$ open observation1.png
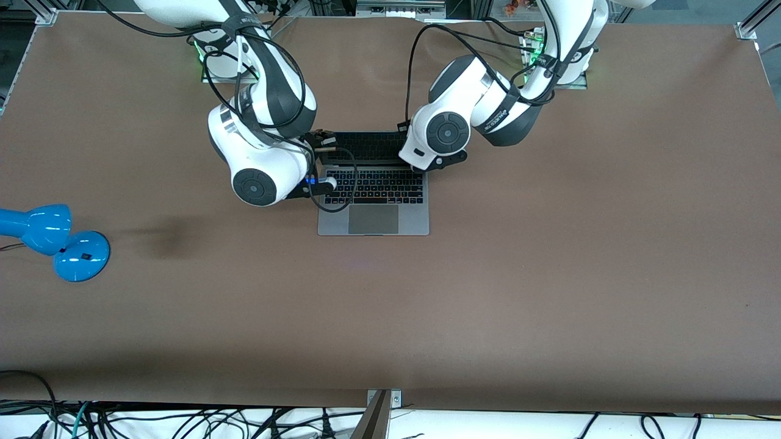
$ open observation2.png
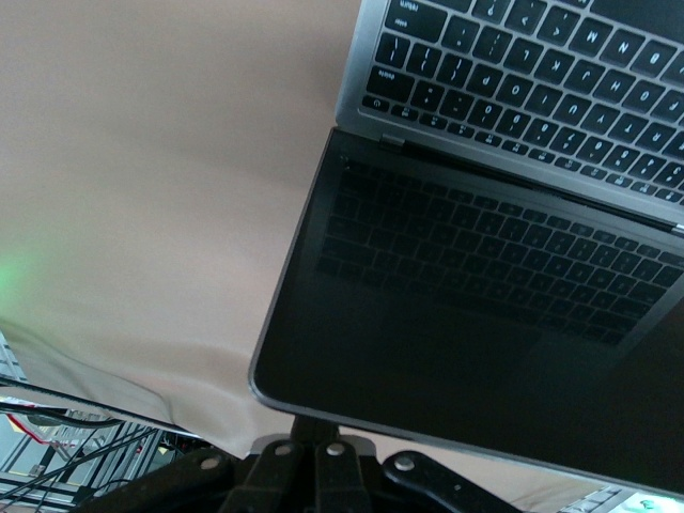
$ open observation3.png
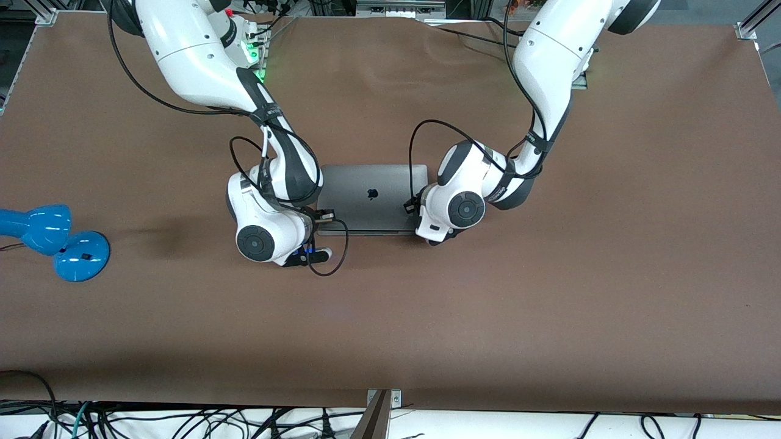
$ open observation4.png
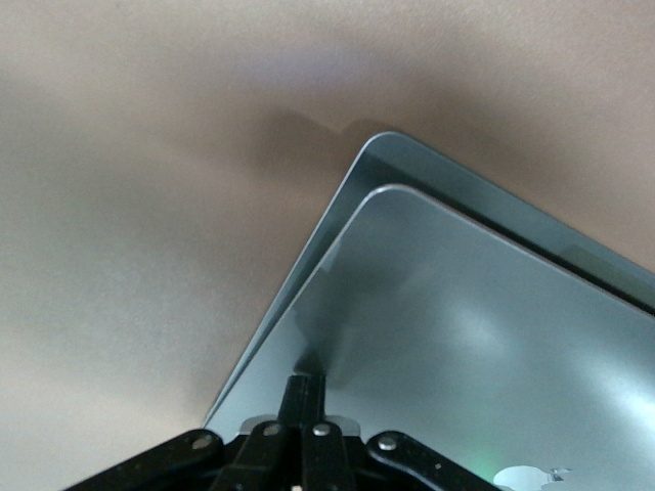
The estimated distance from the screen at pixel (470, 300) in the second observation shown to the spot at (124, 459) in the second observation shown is 1263 millimeters.
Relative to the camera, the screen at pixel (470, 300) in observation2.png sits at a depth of 169 millimeters.
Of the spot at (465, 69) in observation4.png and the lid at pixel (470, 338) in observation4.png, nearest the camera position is the spot at (465, 69) in observation4.png.
